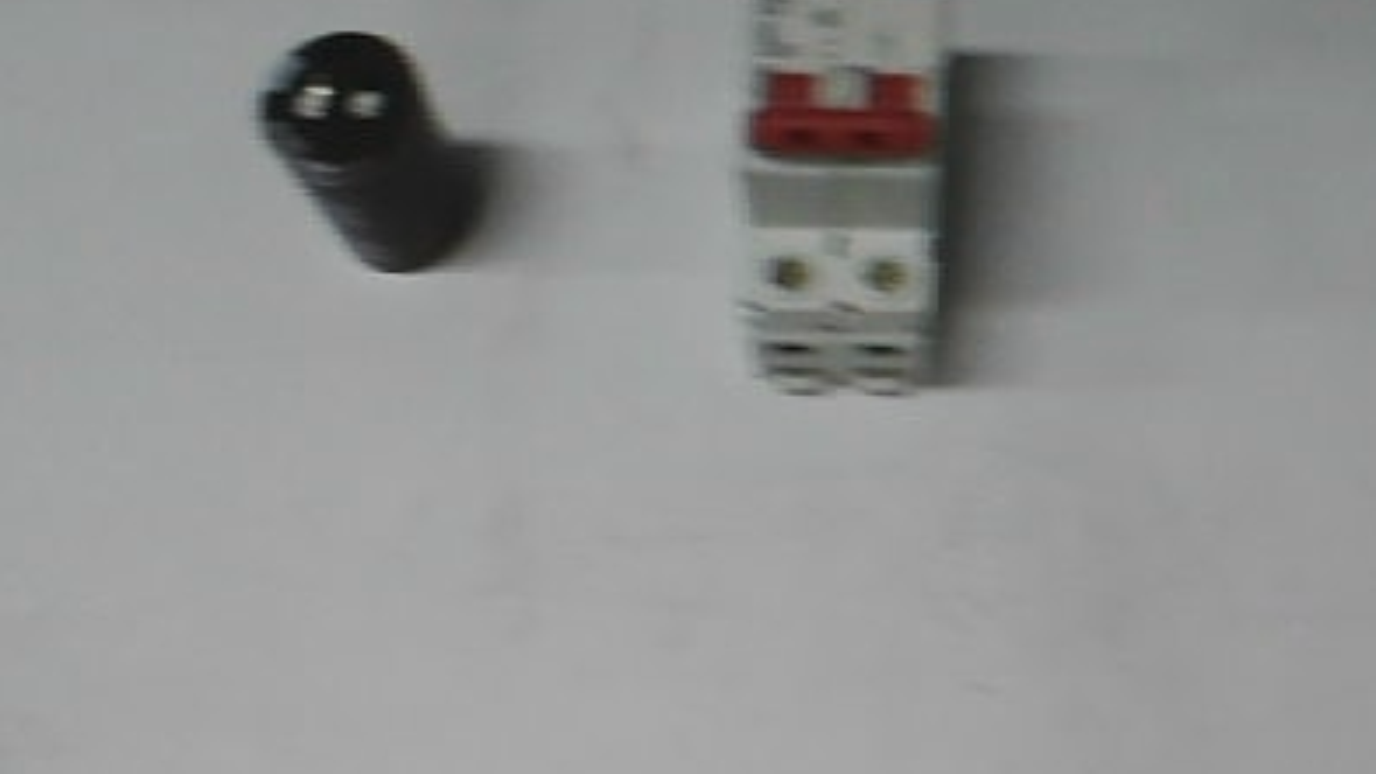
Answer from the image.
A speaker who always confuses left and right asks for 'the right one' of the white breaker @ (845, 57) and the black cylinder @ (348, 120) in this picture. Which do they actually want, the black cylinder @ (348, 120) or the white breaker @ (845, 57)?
The black cylinder.
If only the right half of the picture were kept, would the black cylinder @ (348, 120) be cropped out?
Yes.
